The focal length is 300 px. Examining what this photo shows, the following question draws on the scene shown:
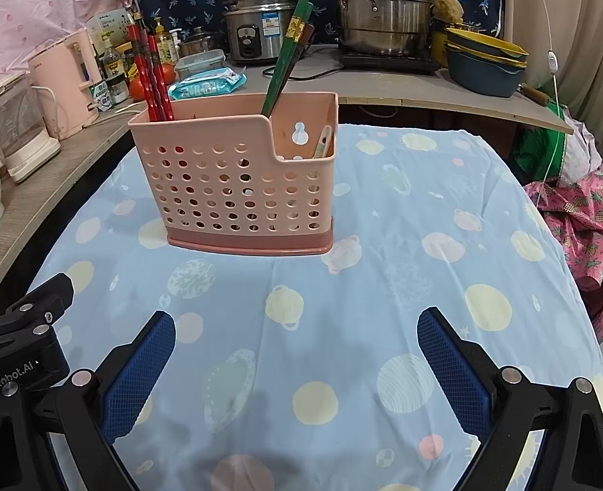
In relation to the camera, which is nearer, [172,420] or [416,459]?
[416,459]

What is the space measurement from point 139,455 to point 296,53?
356 mm

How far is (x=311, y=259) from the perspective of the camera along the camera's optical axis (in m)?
0.297

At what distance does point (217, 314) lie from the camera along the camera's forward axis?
25.9 cm

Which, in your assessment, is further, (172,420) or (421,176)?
(421,176)

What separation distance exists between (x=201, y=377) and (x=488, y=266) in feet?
0.969

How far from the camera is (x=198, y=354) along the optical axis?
23.4 centimetres

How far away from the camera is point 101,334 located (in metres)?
0.242

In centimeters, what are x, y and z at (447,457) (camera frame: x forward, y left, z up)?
(16.1, -10.8, -15.8)

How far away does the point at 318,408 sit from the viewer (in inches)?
7.90

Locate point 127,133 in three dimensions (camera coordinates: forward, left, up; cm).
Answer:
(54.7, 38.5, 24.3)

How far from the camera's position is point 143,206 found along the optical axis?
368 millimetres

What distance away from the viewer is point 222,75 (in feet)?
2.041

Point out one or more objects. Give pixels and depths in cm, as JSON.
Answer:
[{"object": "pink perforated utensil holder", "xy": [233, 175], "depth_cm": 24.5}, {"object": "pale utensil handle", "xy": [324, 141], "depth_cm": 27.4}, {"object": "rice cooker", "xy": [254, 30], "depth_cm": 69.4}]

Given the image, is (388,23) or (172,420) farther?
(388,23)

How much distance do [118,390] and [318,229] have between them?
0.243 m

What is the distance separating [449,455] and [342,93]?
628 millimetres

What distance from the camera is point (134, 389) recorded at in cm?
7.1
